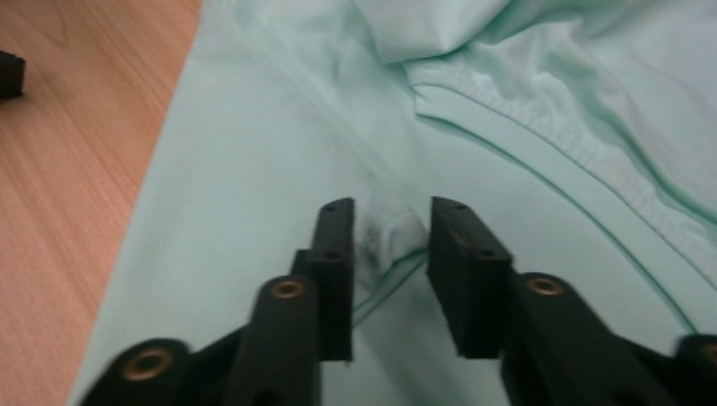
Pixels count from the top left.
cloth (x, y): <254, 127>
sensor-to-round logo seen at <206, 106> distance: Not in the image
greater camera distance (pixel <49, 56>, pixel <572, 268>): Pixel <49, 56>
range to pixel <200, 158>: 13.1 centimetres
